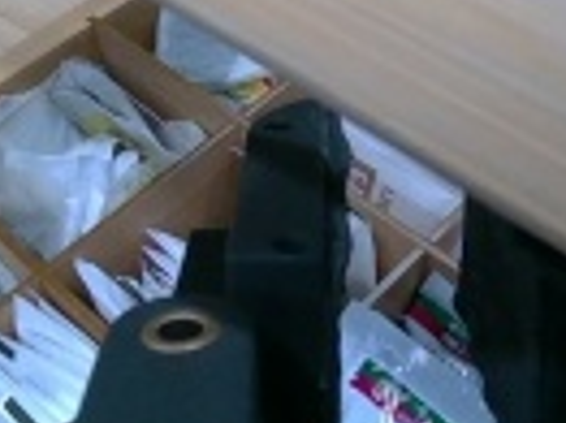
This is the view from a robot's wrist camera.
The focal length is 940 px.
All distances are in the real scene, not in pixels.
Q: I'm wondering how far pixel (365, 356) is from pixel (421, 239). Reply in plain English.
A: They're about 3.5 cm apart.
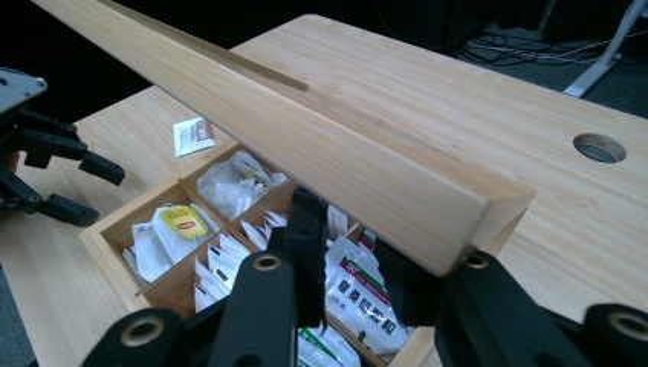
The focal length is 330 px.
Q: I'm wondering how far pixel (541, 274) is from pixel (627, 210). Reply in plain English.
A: They're about 11.9 cm apart.
